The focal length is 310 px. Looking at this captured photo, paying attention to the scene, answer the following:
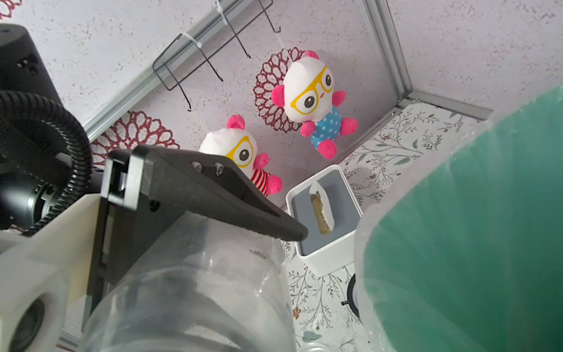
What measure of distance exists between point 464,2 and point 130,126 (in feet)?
2.058

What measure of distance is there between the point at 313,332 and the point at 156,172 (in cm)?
40.9

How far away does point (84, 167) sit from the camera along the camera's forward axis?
161 millimetres

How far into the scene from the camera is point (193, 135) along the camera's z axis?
66.9cm

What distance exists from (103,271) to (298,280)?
441 millimetres

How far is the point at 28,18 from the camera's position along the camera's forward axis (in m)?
0.506

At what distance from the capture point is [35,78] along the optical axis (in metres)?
0.178

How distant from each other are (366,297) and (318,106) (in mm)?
511

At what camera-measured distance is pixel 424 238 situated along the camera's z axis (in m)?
0.217

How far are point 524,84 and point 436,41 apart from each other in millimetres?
176

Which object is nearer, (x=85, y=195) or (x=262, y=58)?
(x=85, y=195)

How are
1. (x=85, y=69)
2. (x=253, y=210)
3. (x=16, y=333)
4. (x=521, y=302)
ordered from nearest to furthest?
1. (x=16, y=333)
2. (x=253, y=210)
3. (x=521, y=302)
4. (x=85, y=69)

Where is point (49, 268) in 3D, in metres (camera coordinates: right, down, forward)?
(-0.079, 0.030, 0.100)

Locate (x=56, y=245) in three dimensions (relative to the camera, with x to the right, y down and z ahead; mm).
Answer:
(-91, 27, 120)

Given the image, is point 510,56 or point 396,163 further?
point 396,163

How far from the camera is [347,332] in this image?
1.421ft

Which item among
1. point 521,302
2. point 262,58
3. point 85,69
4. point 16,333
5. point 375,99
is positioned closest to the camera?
point 16,333

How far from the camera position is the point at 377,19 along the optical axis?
0.697 metres

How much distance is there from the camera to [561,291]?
253 millimetres

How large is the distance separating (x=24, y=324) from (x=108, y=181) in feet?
0.243

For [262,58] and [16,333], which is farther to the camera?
[262,58]

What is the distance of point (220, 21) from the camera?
58.5cm

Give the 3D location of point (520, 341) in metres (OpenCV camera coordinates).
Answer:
(0.219, 0.142, 0.273)
